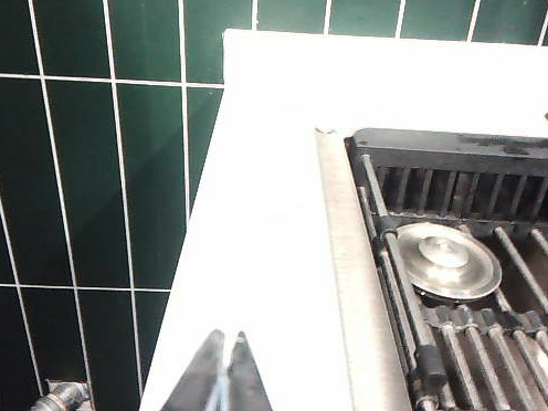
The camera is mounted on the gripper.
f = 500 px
**How far is the dark slatted rack @ column 543, row 319 from the end of the gripper fingers?**
about 33.1 cm

**Is the round steel drain cover @ column 449, row 260 to the gripper's left or to its right?**
right

**Give the along-axis distance from the fingertip plane to the round steel drain cover @ column 449, row 260.**
about 22.6 cm

